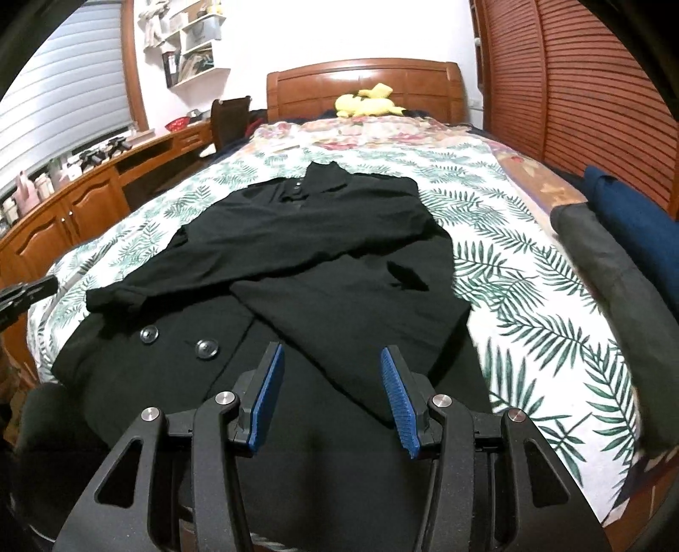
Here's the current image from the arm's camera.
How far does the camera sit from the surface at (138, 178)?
Measured from the camera, the surface at (138, 178) is 44.6 in away.

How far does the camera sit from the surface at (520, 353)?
Measured from the camera, the surface at (520, 353) is 6.8 in away.

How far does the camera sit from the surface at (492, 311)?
Measured from the camera, the surface at (492, 311) is 8.6 in away.

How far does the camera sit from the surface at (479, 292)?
Measured from the camera, the surface at (479, 292) is 9.7 in away.

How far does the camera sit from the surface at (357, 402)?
Measured from the camera, the surface at (357, 402) is 6.2 in away.

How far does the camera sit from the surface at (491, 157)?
Measured from the camera, the surface at (491, 157) is 23.0 in away.

